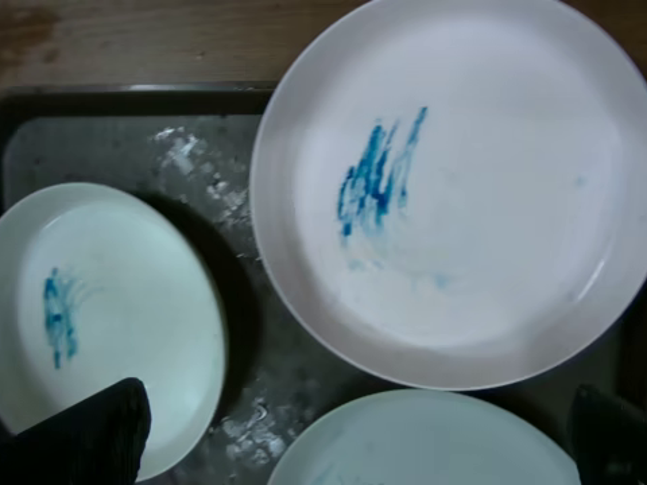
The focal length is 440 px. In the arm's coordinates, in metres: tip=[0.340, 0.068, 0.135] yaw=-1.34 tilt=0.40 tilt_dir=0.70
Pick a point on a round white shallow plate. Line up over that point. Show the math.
Round white shallow plate: pixel (95, 309)
Where the gripper would land: (409, 289)
Gap right in the image ≈ -0.202 m
Gap up in the image ≈ -0.023 m
Image right, in the arm's axes = (cos(yaw), sin(yaw)) = (cos(-1.34), sin(-1.34)) = (0.229, -0.973)
Image up, in the arm's axes = (-sin(yaw), cos(yaw)) = (0.973, 0.229)
Move = gap right * image right + gap up * image up = -0.202 * (0.229, -0.973) + (-0.023) * (0.973, 0.229) = (-0.069, 0.191) m
Goal = tip + move = (0.340, 0.068) + (-0.069, 0.191) = (0.271, 0.259) m
Length of the move = sqrt((-0.069)^2 + 0.191^2) = 0.203 m
Already lined up (within 0.02 m)? 0.203 >= 0.02, so no
